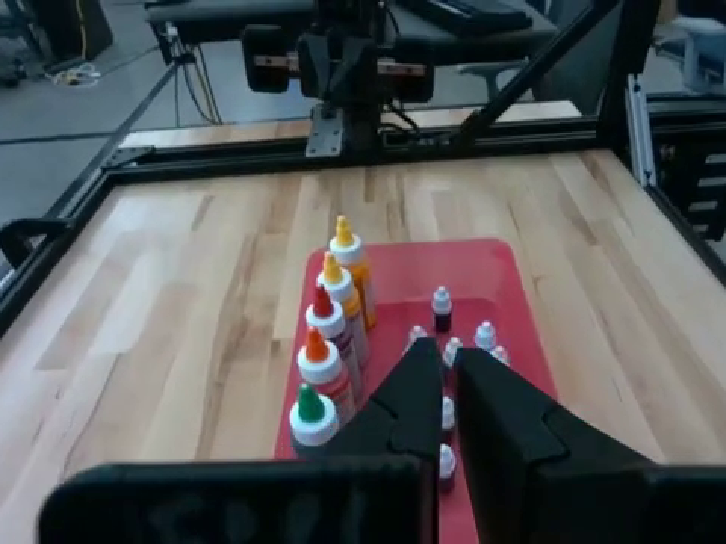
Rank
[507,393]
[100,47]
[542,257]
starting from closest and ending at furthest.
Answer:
[507,393]
[542,257]
[100,47]

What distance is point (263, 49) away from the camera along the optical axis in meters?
0.51

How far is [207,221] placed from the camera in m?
0.65

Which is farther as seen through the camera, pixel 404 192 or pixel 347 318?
pixel 404 192

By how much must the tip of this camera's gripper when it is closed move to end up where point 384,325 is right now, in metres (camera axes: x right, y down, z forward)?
(0.002, 0.031, 0.361)

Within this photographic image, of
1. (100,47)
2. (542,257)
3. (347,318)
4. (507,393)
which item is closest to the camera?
(507,393)

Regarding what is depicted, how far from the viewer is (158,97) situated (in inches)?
125.39

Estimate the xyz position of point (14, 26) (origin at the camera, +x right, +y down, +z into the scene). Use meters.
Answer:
(-2.084, -1.477, 3.124)

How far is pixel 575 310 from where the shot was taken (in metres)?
0.46

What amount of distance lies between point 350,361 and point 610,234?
36.4cm

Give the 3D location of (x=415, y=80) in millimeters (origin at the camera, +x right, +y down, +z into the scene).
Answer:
(56, -203, 516)

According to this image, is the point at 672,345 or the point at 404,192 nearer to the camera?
the point at 672,345

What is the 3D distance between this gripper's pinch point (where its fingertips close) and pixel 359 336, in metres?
0.30

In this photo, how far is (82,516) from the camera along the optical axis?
0.118 feet

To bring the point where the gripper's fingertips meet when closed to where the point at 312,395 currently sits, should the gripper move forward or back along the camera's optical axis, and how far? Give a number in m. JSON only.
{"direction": "forward", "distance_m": 0.179}

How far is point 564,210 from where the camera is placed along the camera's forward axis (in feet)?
1.96

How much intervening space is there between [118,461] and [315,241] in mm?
302

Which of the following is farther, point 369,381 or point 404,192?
point 404,192

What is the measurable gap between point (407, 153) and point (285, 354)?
1.259ft

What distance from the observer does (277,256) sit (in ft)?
1.89

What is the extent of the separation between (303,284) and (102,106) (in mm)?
3201

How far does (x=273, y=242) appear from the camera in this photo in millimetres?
596

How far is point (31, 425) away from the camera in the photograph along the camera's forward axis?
422 millimetres

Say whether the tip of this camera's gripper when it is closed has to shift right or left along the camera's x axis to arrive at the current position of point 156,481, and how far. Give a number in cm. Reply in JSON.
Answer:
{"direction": "left", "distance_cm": 3.4}

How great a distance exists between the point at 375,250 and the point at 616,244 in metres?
0.28

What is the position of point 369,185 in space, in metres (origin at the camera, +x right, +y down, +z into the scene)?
(0.011, -0.121, 0.685)

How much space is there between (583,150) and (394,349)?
0.47 metres
